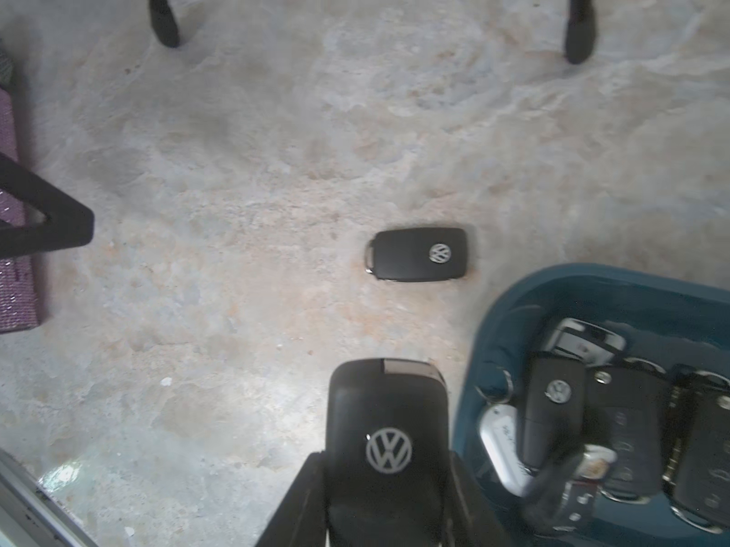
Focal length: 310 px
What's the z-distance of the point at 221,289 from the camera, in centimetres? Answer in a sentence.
The distance between the lens and the point at 221,289 is 25.0 centimetres.
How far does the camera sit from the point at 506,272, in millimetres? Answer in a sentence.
From the viewpoint of this photo, the point at 506,272 is 211 millimetres away.
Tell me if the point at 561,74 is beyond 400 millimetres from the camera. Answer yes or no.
No
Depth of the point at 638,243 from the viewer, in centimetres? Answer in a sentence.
The range from the camera to the point at 638,243 is 19.7 centimetres.
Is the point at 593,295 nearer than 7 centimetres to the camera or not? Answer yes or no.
No
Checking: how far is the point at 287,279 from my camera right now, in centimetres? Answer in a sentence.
In this image, the depth of the point at 287,279 is roughly 24.1 centimetres.
